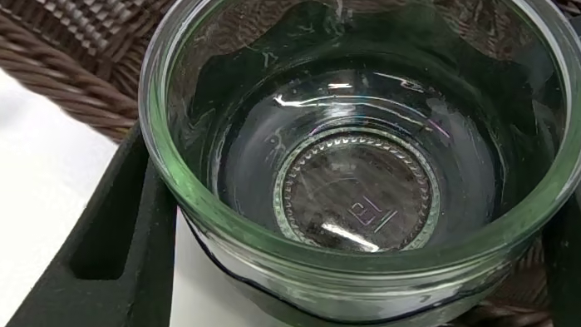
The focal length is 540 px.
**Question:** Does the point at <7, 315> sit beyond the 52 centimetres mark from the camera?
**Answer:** nope

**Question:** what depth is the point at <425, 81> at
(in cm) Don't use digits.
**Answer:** fourteen centimetres

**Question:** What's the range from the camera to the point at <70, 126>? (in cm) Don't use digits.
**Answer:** thirty-one centimetres

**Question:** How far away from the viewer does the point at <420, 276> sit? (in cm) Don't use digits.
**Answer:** eight centimetres

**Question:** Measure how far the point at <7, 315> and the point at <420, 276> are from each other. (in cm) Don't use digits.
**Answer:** twenty-three centimetres

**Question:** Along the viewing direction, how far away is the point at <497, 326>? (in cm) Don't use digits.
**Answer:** thirteen centimetres

